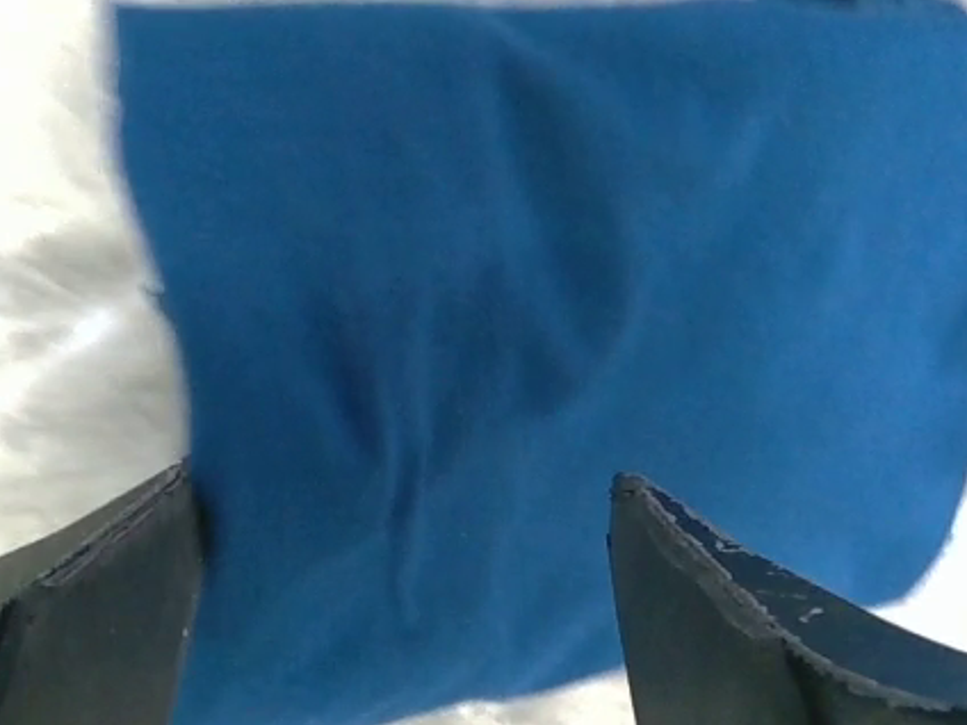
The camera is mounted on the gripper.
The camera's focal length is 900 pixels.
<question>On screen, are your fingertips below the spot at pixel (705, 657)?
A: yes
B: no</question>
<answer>B</answer>
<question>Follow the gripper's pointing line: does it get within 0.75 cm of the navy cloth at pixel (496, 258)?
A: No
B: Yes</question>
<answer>A</answer>
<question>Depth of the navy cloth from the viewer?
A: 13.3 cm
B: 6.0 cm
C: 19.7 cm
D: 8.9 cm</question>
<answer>C</answer>
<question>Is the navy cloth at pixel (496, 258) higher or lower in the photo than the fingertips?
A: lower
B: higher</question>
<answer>B</answer>
